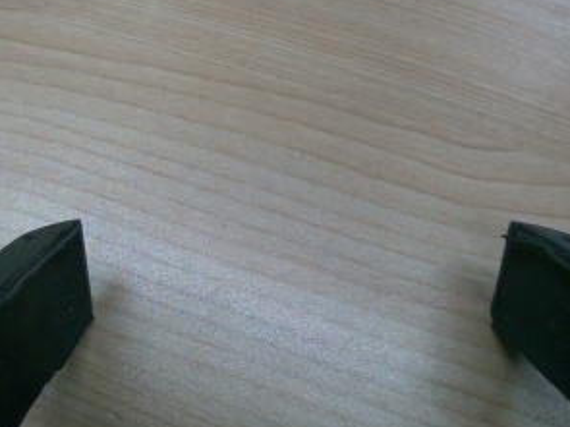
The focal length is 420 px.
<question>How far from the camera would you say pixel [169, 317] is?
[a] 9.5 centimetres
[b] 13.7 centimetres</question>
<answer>a</answer>
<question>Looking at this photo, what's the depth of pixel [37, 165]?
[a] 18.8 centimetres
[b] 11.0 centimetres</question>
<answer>b</answer>
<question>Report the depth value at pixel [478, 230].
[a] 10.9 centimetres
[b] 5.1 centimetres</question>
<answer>a</answer>
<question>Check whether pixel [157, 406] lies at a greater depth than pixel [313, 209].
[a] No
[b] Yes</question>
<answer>a</answer>
